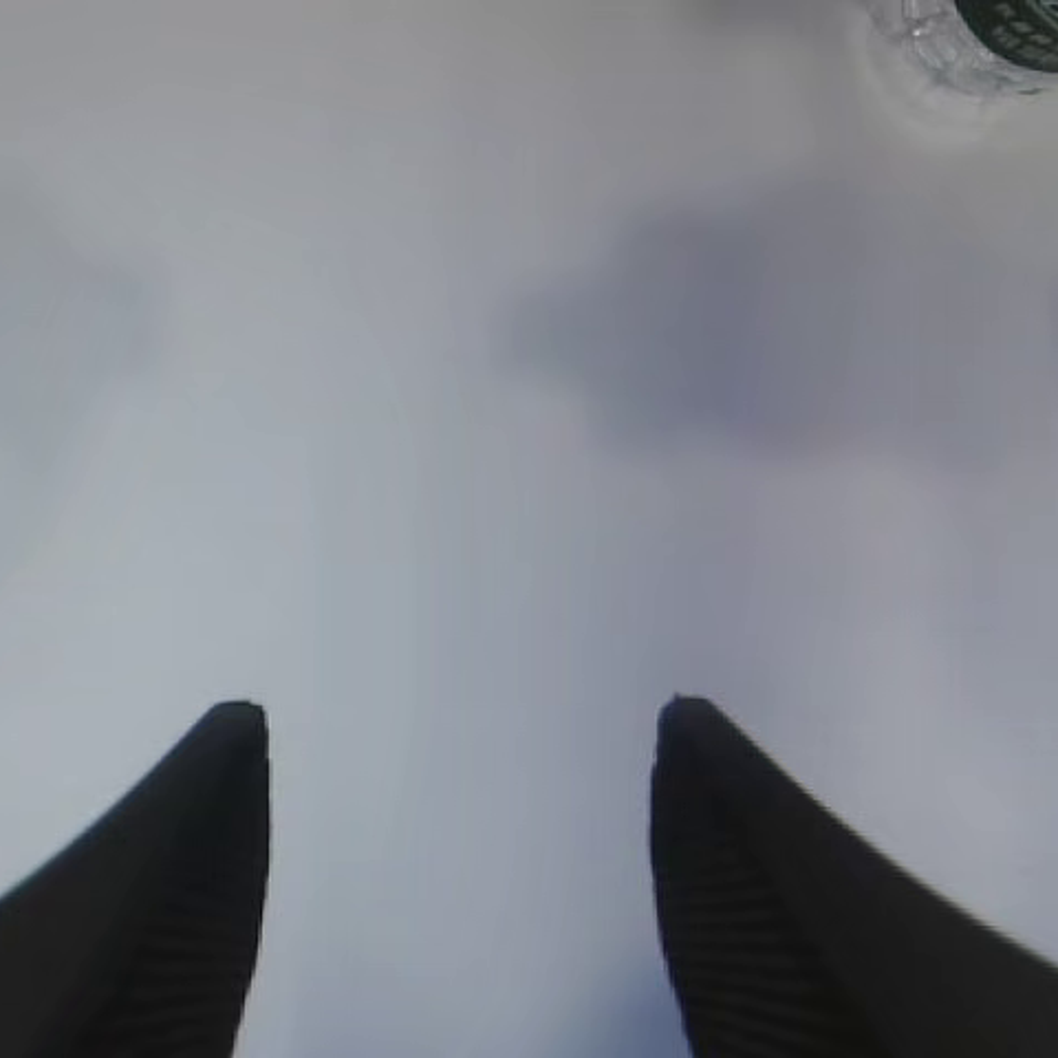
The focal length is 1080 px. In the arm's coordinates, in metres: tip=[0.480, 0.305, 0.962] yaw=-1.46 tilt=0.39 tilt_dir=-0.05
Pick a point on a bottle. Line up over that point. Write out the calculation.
Bottle: pixel (984, 49)
Spot straight below the gripper: (410, 617)
Error right in the image ≈ 0.147 m
Error up in the image ≈ 0.152 m
Image right, in the arm's axes = (cos(yaw), sin(yaw)) = (cos(-1.46), sin(-1.46)) = (0.111, -0.994)
Image up, in the arm's axes = (-sin(yaw), cos(yaw)) = (0.994, 0.111)
Move = error right * image right + error up * image up = 0.147 * (0.111, -0.994) + 0.152 * (0.994, 0.111) = (0.167, -0.129) m
Goal = tip + move = (0.480, 0.305) + (0.167, -0.129) = (0.647, 0.176) m
Length of the move = sqrt(0.167^2 + (-0.129)^2) = 0.211 m
Lined up to begin with (within 0.02 m)? 0.211 >= 0.02, so no
